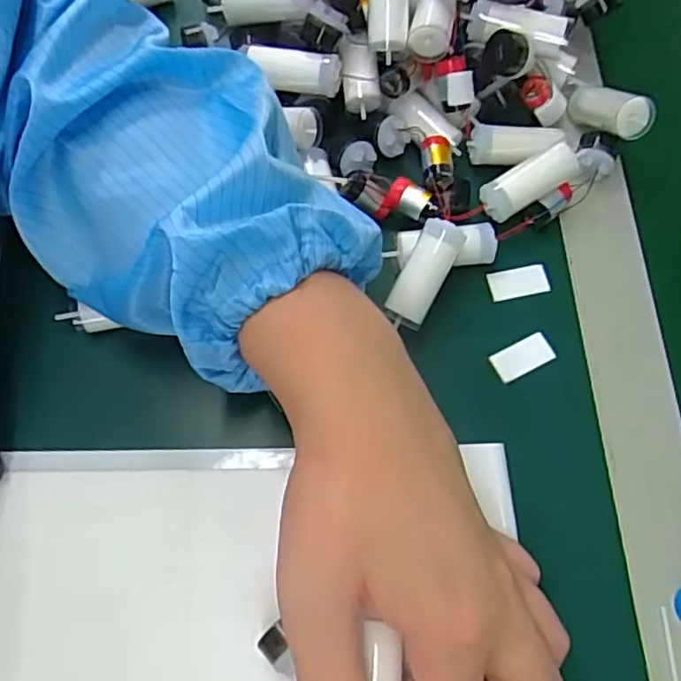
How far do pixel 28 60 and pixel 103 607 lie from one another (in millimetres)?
226

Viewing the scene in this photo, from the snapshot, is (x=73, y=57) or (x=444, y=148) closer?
(x=73, y=57)

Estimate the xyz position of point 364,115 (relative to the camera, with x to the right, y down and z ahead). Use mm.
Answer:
(13, -121, 352)

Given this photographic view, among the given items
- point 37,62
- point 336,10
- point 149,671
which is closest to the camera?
point 37,62

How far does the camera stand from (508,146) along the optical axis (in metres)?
0.35

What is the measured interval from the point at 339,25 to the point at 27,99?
6.29 inches

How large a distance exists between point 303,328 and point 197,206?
5.8 cm

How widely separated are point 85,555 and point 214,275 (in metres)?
0.15

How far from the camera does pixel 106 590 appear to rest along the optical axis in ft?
0.95

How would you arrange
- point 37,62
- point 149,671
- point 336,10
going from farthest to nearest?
point 336,10
point 149,671
point 37,62

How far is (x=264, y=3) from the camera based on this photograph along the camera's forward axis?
1.153 ft

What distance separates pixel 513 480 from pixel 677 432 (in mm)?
87

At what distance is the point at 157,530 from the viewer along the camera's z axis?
297mm

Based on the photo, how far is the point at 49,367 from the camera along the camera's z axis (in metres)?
0.31

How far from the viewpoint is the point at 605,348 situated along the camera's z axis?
34.2 centimetres

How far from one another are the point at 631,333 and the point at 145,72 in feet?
0.86

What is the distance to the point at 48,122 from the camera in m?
0.25

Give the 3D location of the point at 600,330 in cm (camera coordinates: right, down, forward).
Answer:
(13.8, -0.5, 34.8)

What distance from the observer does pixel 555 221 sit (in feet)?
1.14

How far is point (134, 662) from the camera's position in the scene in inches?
11.05

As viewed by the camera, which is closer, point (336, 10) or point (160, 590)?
point (160, 590)

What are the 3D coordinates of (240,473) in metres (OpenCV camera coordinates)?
(-0.046, 0.062, 0.303)

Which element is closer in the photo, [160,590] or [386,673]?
[386,673]
